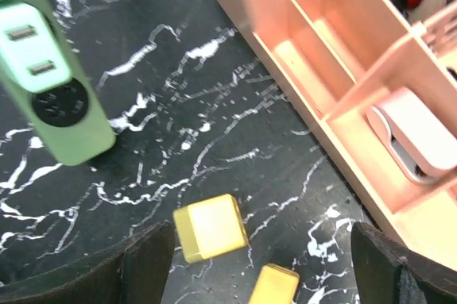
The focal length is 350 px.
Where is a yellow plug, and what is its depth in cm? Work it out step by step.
Position in the image: (209, 222)
Edges: (202, 201), (218, 255)
Size in the image = sqrt((218 - 202)**2 + (255 - 201)**2) = 56 px
Actual size ~ 4.0 cm
Distance = focal length * actual size / size in the image = 350 * 4.0 / 56 = 25.0 cm
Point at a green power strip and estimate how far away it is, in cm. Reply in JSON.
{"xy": [7, 22], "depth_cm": 16.3}
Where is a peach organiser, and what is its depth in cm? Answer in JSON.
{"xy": [447, 212], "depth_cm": 25.5}
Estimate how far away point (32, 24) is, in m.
0.17
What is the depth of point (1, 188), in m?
0.29
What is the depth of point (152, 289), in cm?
12.3
